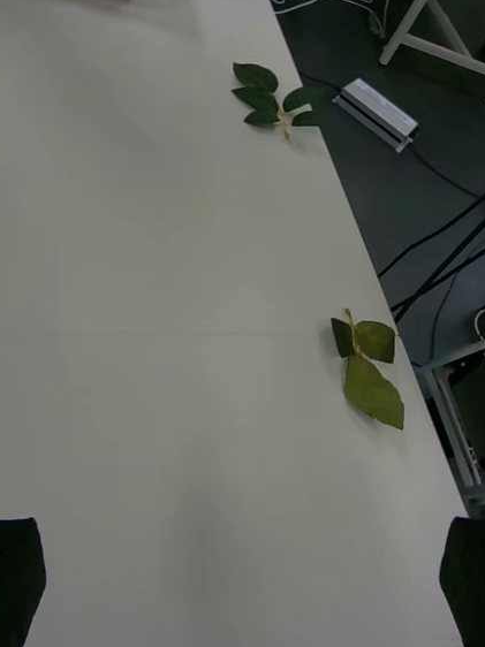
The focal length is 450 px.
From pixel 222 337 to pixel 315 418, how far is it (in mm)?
94

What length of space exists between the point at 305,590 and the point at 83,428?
17.2 cm

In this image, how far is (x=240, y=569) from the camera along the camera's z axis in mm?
279

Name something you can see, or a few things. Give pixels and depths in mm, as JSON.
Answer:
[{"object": "leaf sprig", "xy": [369, 362], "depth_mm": 397}]

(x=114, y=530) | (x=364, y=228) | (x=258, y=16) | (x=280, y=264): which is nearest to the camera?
(x=114, y=530)

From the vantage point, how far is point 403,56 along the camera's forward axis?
8.938ft

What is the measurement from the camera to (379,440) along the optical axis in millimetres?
361

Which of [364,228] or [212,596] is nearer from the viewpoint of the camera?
[212,596]

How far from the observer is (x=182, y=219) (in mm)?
404

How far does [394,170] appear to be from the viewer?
2058mm

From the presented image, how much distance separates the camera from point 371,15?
2808 mm

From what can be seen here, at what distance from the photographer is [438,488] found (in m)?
0.357

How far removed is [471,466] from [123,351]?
18.74 inches

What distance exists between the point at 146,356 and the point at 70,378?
54 mm

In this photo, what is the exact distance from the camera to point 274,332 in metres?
0.377

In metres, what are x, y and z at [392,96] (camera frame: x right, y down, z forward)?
(0.819, -1.249, 2.413)

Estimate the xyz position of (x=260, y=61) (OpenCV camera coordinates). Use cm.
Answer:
(2.5, -35.4, 59.4)

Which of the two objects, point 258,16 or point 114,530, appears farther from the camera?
point 258,16
